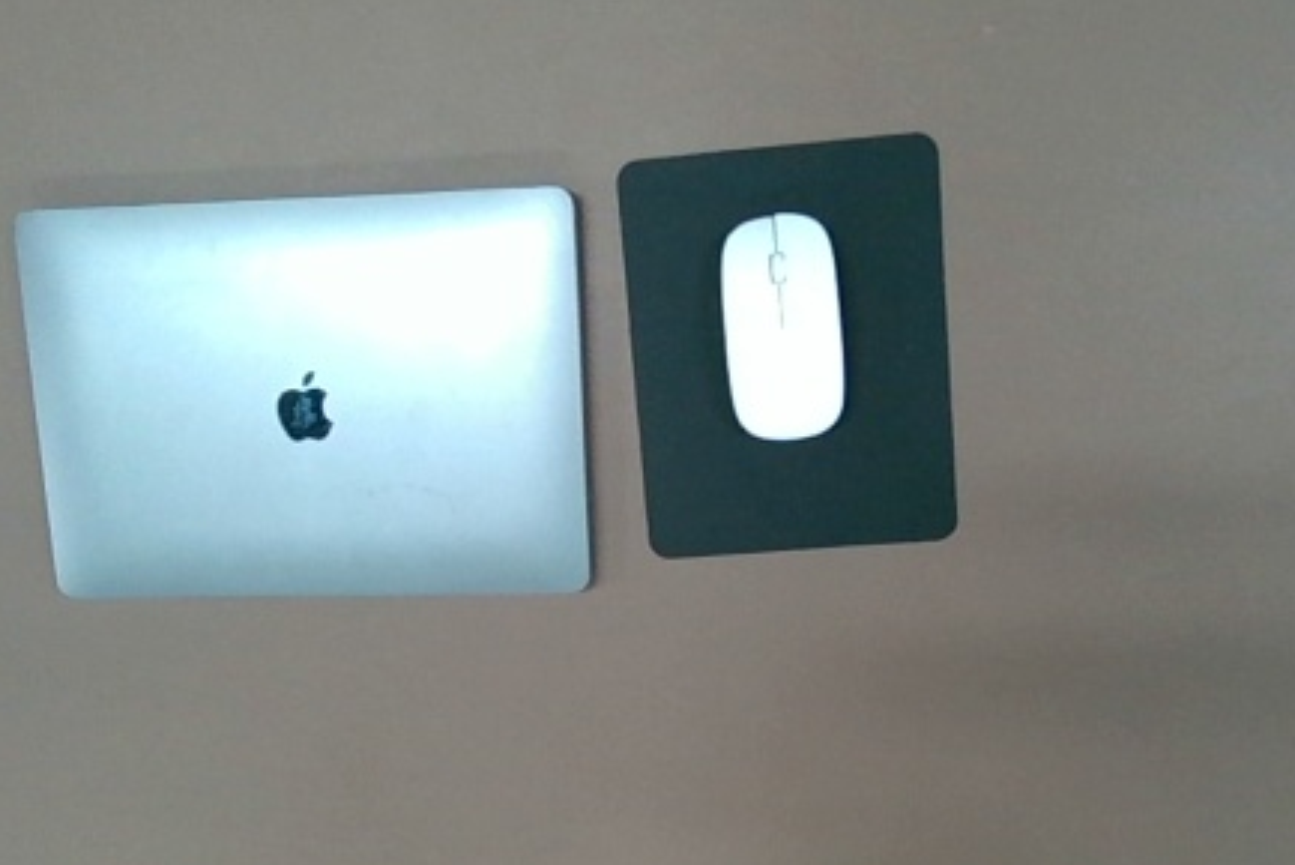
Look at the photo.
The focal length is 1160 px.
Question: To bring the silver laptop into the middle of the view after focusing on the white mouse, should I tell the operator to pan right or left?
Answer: left

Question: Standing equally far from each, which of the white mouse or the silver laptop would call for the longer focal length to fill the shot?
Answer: the white mouse

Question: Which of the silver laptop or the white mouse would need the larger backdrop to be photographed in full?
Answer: the silver laptop

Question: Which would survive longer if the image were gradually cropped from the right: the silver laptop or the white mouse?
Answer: the silver laptop

